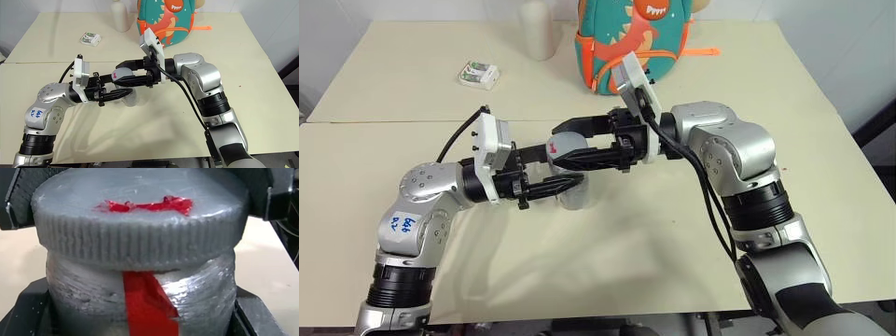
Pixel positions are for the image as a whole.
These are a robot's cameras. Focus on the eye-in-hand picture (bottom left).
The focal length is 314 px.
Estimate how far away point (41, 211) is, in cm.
6.4
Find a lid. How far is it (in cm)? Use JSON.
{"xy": [140, 221], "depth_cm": 5.6}
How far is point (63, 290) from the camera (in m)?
0.070
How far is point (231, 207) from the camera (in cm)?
6.0
